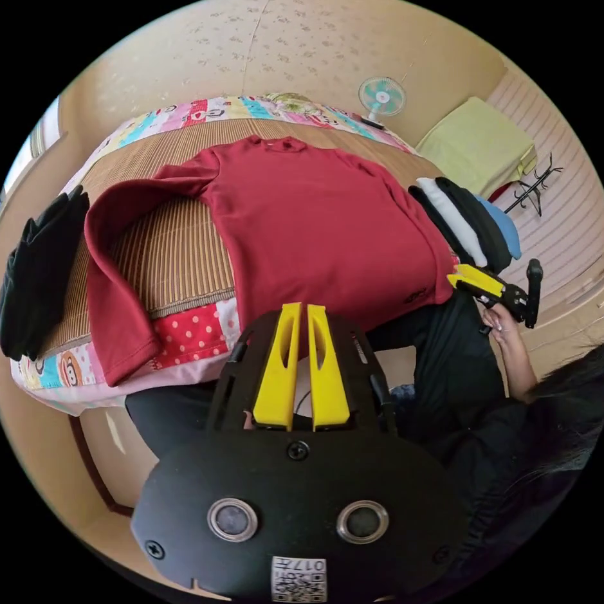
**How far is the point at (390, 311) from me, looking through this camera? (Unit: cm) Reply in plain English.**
The camera is 36.5 cm from the point at (390, 311).

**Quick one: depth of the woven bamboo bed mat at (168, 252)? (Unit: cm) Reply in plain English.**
Roughly 24.3 cm.

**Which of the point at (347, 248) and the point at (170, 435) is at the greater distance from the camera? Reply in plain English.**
That would be the point at (347, 248).

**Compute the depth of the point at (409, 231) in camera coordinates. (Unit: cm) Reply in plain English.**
Close to 38.8 cm.

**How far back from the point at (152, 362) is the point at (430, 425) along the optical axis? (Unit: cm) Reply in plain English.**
Depth difference is 6.0 cm.

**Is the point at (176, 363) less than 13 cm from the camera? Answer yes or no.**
No

